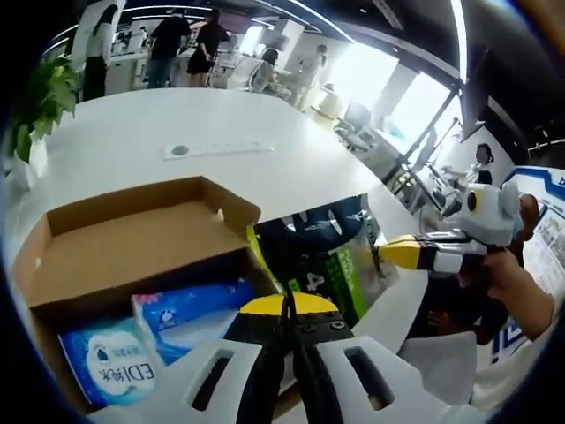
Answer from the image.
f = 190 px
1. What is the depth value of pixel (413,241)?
approx. 173 mm
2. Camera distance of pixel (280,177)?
approx. 437 mm
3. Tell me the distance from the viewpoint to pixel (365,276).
approx. 167 mm
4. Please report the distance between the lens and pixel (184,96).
approx. 575 mm
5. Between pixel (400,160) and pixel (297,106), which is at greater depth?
pixel (297,106)
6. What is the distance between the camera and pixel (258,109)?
approx. 721 mm
